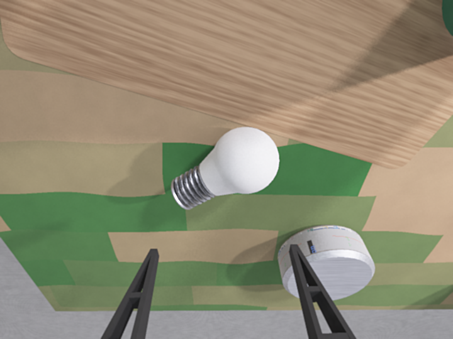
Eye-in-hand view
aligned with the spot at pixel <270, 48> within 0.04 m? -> No
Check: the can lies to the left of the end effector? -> No
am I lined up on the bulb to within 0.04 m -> Yes
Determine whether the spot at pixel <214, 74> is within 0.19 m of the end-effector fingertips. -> Yes
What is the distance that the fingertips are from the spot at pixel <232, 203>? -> About 0.099 m
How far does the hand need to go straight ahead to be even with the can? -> About 0.050 m
